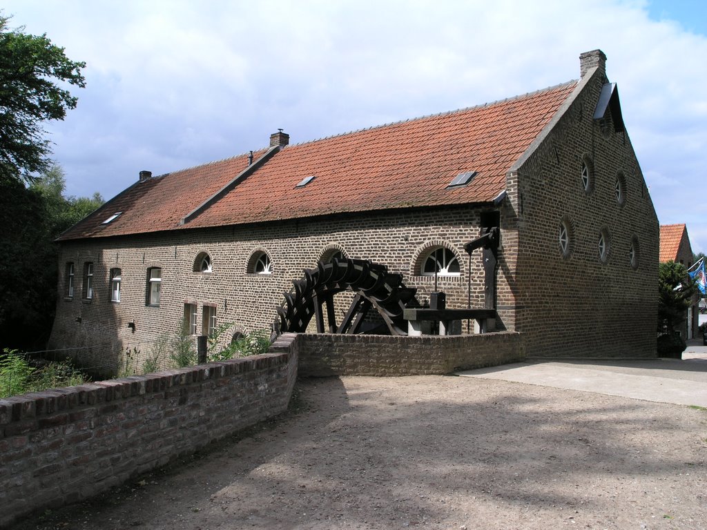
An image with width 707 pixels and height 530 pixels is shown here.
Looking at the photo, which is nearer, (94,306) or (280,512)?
(280,512)

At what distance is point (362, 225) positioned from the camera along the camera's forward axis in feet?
45.1

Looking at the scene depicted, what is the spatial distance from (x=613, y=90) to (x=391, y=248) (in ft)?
25.8

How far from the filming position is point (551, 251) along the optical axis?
12.6 meters

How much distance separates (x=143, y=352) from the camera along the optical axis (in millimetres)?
20234

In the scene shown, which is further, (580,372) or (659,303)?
(659,303)

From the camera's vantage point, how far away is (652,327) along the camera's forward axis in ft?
57.2

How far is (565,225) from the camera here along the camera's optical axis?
43.9 ft

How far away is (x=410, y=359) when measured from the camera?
367 inches

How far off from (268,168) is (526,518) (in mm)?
18472

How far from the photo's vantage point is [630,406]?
7105 millimetres

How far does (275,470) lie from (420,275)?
8373mm

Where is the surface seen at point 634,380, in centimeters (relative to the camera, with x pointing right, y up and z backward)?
(461, -190, -905)

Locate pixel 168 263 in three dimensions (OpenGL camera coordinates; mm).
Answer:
(-6681, 37, -19875)

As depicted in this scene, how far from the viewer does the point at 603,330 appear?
1480cm

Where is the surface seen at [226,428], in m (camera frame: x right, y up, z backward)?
(-1.34, -1.74, -5.85)

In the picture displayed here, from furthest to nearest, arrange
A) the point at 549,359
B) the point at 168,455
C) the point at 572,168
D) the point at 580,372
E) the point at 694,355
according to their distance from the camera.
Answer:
the point at 694,355, the point at 572,168, the point at 549,359, the point at 580,372, the point at 168,455

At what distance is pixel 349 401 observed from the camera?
747 cm

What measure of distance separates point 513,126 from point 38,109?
17.7 metres

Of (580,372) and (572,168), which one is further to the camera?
(572,168)

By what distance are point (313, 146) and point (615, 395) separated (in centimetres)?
1502

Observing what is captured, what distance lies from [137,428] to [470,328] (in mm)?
8343

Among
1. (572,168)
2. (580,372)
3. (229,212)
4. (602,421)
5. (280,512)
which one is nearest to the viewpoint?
(280,512)
